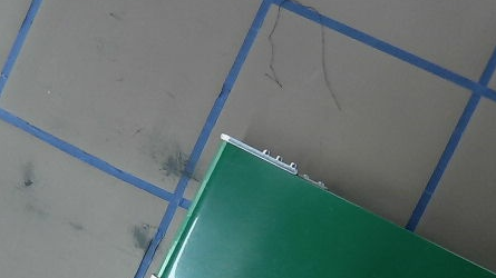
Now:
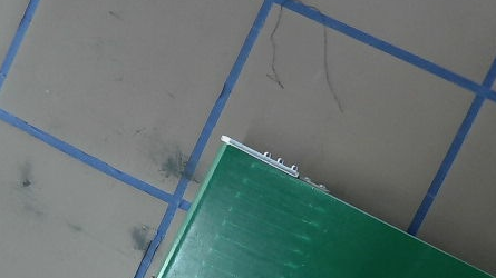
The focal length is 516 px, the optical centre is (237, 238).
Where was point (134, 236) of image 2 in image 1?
[135, 234]
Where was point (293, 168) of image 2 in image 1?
[292, 165]
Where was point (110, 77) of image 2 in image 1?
[111, 77]
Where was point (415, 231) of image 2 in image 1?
[413, 228]
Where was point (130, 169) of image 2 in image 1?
[131, 168]
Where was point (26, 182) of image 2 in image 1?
[28, 182]
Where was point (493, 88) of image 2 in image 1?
[489, 86]
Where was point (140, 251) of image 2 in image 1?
[142, 250]
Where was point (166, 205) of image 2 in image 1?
[167, 203]
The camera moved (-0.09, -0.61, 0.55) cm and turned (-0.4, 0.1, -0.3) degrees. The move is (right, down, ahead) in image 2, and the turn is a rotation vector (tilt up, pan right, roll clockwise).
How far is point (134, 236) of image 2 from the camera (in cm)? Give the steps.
Same point in image 1: (135, 234)
Lens distortion: small
Corrected for the turn = (135, 234) rotated by (0.4, -0.1, 0.3) degrees = (134, 230)
Disparity in y = 230 − 236 = -6 px, too small to triangulate
Depth by eye ≈ 57.4 cm
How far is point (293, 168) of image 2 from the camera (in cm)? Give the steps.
Same point in image 1: (292, 165)
Lens distortion: small
Corrected for the turn = (292, 165) rotated by (0.4, -0.1, 0.3) degrees = (292, 162)
Disparity in y = 162 − 168 = -6 px, too small to triangulate
Depth by eye ≈ 49.1 cm
